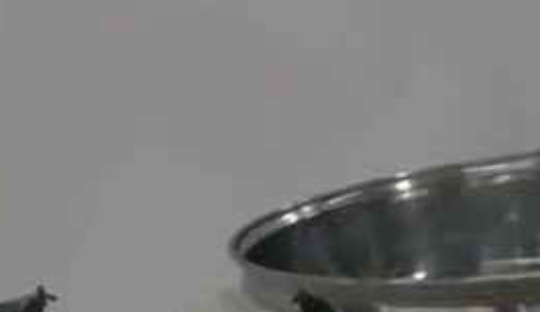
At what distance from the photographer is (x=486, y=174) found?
0.490 metres

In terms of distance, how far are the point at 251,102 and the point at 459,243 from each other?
0.969 ft

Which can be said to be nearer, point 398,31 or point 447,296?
point 447,296

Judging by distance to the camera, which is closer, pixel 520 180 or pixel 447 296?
pixel 447 296

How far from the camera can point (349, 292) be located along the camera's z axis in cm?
28.3

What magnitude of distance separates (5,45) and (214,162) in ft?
0.810

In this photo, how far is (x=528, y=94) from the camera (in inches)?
31.46

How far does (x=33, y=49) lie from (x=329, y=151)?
328 millimetres

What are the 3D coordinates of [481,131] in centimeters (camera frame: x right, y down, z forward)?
(22.4, -2.7, 78.7)

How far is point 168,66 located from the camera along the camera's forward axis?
68.6cm

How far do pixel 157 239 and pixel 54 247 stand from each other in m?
0.109

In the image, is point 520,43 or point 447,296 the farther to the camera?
point 520,43

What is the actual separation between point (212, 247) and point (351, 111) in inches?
8.15

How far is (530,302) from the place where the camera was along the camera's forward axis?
24.0 centimetres

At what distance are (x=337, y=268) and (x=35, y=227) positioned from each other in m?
0.349

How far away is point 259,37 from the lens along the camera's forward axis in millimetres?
710

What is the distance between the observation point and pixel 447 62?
2.525 ft

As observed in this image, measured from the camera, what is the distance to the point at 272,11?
711 mm

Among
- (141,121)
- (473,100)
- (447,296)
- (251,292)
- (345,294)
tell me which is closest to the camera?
(447,296)

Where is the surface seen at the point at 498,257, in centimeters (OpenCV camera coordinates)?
(14.7, 6.8, 48.2)

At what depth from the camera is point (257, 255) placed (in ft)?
1.292

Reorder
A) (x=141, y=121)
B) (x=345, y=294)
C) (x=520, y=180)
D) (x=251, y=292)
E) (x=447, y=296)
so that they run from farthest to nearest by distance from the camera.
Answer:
(x=141, y=121), (x=520, y=180), (x=251, y=292), (x=345, y=294), (x=447, y=296)

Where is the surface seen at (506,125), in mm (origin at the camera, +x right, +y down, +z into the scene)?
(251, -34, 795)
